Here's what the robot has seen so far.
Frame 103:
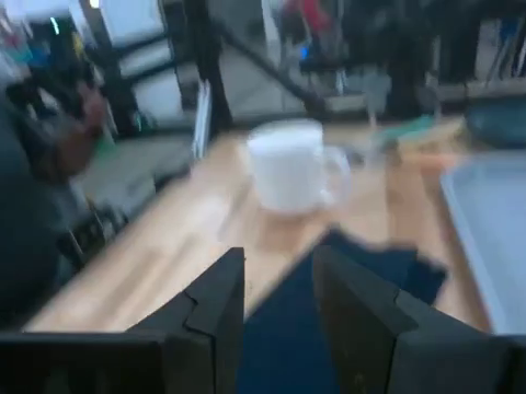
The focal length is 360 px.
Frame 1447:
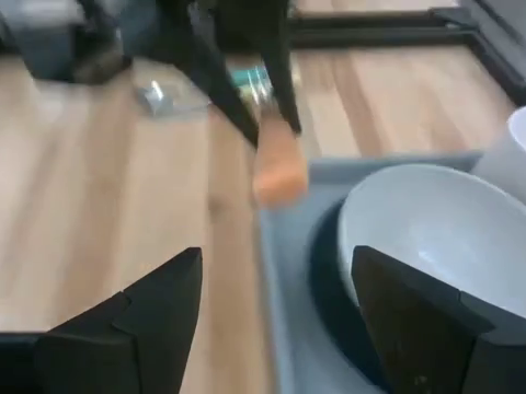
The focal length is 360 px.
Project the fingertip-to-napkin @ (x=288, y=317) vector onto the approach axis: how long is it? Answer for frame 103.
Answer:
Around 129 millimetres.
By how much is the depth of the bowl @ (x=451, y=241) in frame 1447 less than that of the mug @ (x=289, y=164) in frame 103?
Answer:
65 millimetres.
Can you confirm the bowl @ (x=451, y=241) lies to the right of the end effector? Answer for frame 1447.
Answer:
Yes.
